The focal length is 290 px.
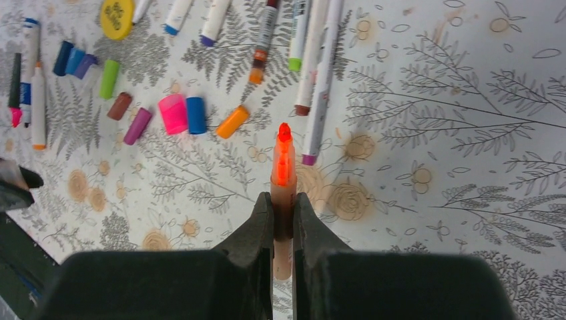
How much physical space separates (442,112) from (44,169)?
466mm

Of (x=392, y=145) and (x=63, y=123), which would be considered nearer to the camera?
(x=392, y=145)

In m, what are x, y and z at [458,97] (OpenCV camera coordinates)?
(0.106, -0.040, 0.176)

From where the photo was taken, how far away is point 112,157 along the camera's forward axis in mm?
318

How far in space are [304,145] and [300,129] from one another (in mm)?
16

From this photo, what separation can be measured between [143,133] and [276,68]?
161mm

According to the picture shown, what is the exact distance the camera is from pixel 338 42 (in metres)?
0.206

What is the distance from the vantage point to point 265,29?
0.726 feet

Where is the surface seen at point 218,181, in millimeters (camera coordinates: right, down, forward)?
(-60, 16, 256)

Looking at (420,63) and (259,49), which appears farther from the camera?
(259,49)

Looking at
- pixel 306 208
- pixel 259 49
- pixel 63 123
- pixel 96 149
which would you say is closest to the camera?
pixel 306 208

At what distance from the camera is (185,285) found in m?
0.032

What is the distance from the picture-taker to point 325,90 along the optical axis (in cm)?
20.5

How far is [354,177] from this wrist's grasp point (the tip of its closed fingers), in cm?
7.4

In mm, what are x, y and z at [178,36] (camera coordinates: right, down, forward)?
(-101, -120, 271)

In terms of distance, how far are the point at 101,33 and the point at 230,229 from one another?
10.47 inches

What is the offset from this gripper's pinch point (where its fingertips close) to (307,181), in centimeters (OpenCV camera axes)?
(1.7, -0.4, 7.0)

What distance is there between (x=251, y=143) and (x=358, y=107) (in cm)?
9.1

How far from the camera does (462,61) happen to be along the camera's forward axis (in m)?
0.174

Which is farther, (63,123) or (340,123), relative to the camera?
(63,123)

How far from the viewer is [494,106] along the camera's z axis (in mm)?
168

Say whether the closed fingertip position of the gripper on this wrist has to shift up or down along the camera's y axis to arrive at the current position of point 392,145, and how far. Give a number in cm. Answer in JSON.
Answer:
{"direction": "up", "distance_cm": 3.1}

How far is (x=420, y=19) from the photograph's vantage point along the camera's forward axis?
183 mm

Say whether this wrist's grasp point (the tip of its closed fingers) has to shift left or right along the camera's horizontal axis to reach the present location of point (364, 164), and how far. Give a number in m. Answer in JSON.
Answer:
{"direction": "right", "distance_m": 0.055}

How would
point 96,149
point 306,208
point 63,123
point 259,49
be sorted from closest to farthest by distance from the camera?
point 306,208 < point 259,49 < point 96,149 < point 63,123

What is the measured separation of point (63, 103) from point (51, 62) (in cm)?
5.8

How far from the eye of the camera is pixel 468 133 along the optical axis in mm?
174
